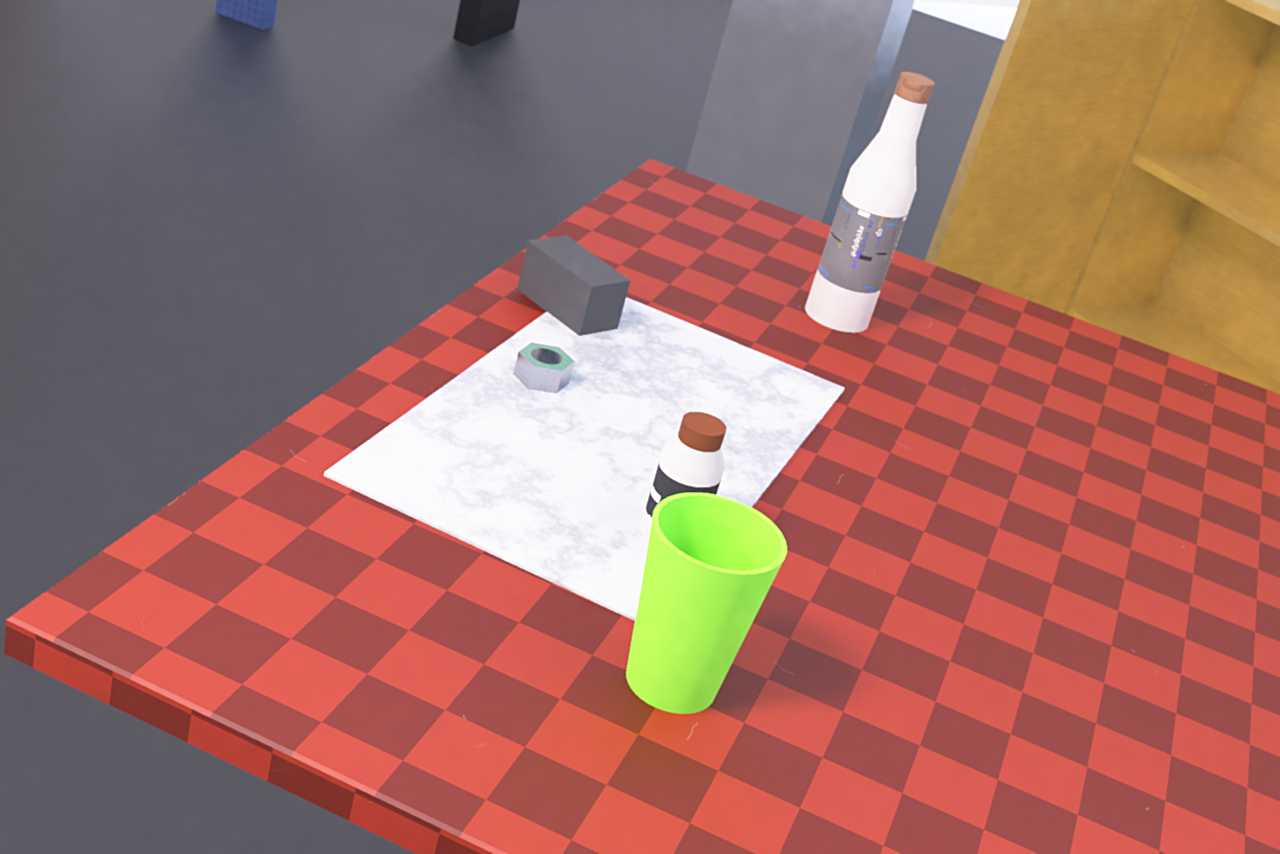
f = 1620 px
**Question:** What's the distance from my viewpoint to the spot at pixel (206, 182), in feet? Just the number.
**Answer:** 9.6

**Question:** I'd like the distance from the camera to the nut near (543, 367). [feet] Just the number.
**Answer:** 4.0

**Question:** how far away is the block near (573, 285) from the camera in this shot
[feet] Just the number.
**Answer:** 4.3

**Question:** Which of the spot at pixel (122, 385) and the bottle near (871, 215) is at the front, depth-wise?
**Answer:** bottle near (871, 215)

